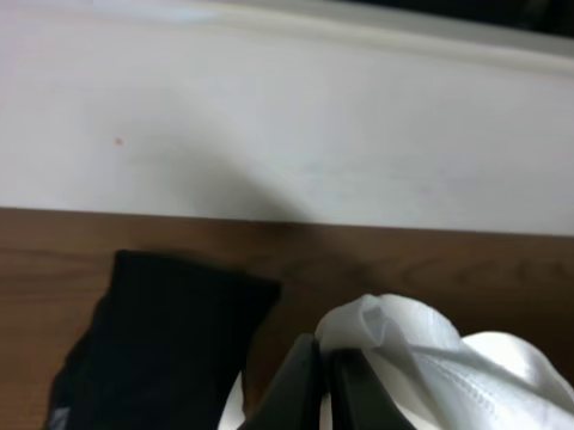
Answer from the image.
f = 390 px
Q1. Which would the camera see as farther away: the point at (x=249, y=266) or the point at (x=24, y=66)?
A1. The point at (x=249, y=266)

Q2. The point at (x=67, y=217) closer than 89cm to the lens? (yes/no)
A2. Yes

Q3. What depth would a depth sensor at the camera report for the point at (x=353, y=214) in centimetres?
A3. ~70.7cm

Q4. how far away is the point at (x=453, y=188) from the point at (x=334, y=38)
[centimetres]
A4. ~35.2cm

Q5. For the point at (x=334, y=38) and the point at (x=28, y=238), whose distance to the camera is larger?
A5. The point at (x=28, y=238)

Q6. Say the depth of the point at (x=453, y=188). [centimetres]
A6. ~64.8cm

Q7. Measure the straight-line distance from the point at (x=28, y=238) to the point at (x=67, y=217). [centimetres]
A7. ~6.1cm

